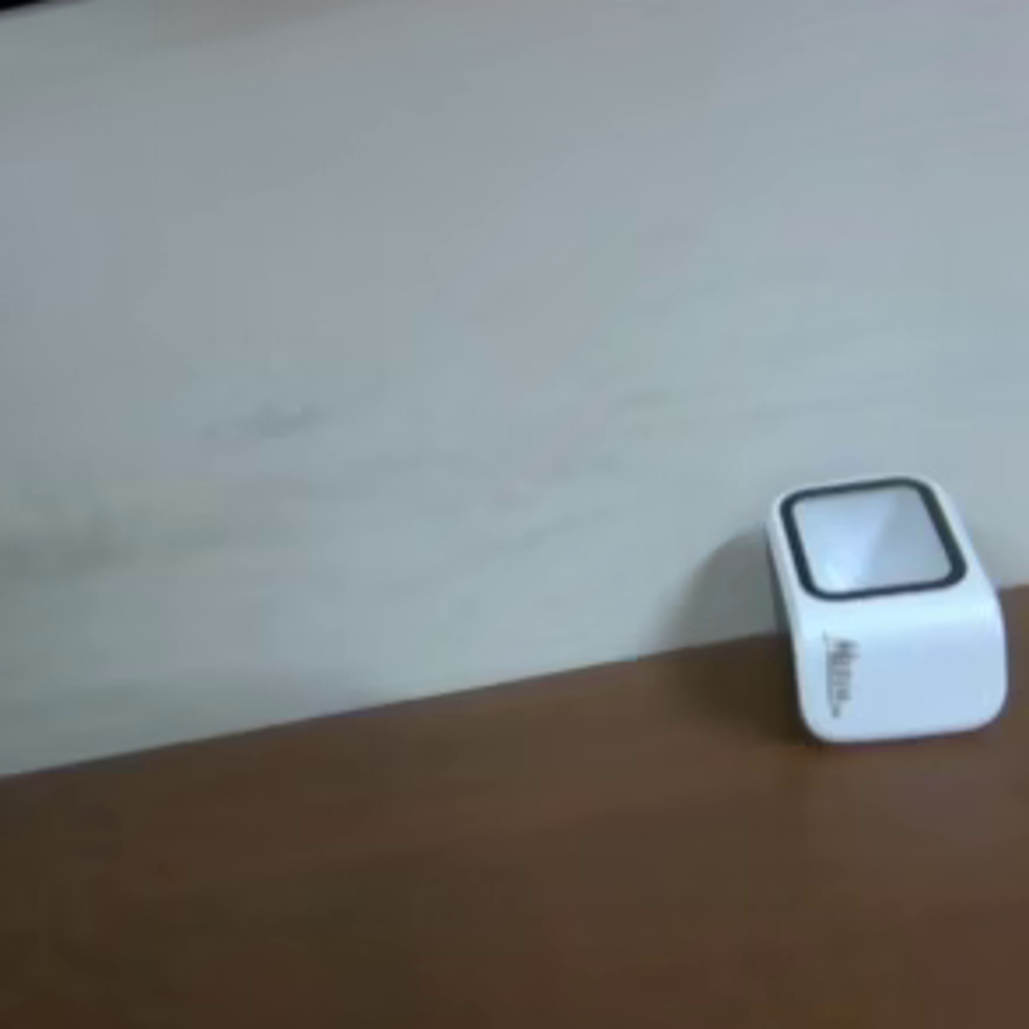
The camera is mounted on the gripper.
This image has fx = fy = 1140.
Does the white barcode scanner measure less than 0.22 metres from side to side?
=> Yes
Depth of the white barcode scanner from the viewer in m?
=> ~0.510 metres
